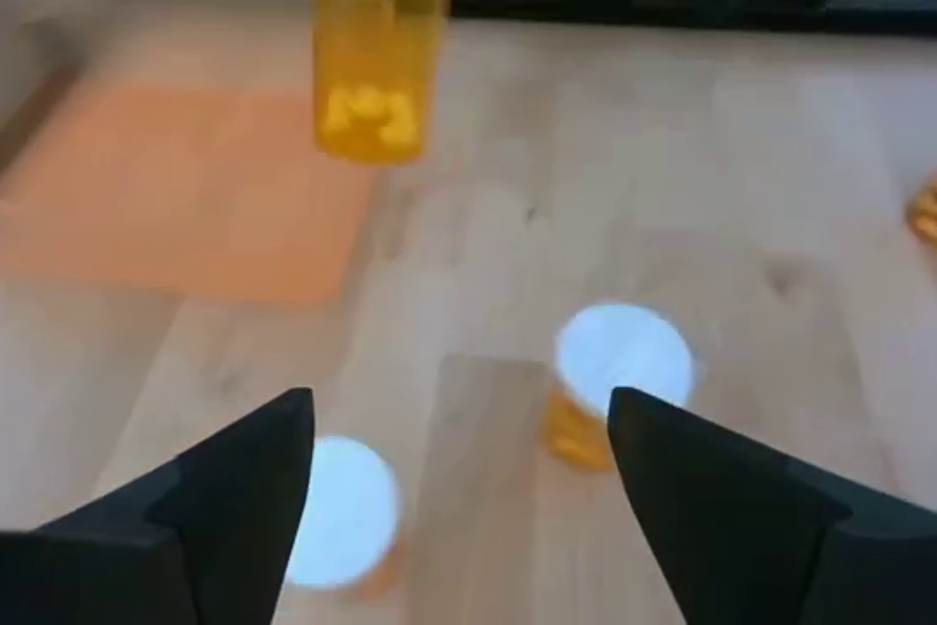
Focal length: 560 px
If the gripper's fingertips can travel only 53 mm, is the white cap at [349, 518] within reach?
no

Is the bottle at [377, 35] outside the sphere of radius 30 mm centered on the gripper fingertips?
yes

